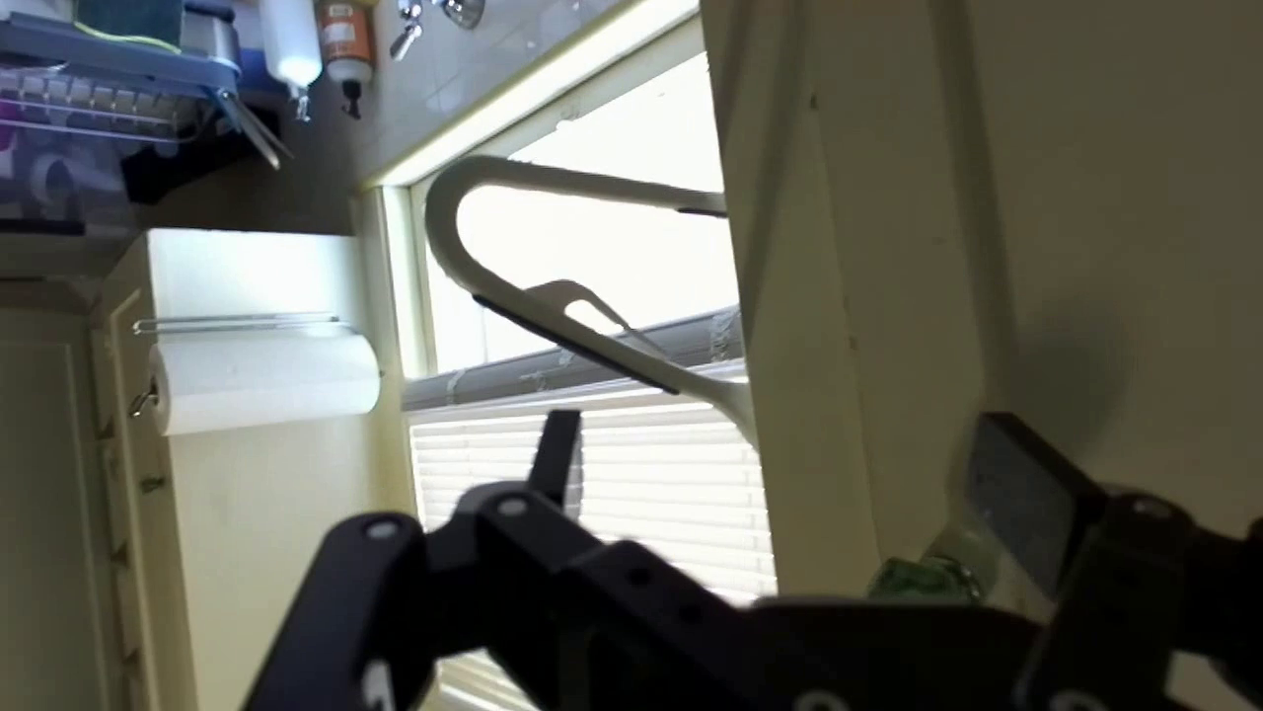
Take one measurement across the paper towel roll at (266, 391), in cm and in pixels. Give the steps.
Physical span: about 13.0 cm
Edge pixels: (261, 338), (269, 423)
Span in the image = sqrt((269 - 261)^2 + (423 - 338)^2) = 85 px
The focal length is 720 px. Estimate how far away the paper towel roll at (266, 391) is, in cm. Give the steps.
Distance = focal length * physical span / span in the image = 720 * 13.0 / 85 = 110.1 cm
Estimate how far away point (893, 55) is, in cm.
22.0
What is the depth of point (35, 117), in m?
1.182
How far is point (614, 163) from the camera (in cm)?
91.0
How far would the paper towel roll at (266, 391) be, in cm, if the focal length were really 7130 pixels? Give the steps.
Distance = focal length * physical span / span in the image = 7130 * 13.0 / 85 = 1090.5 cm
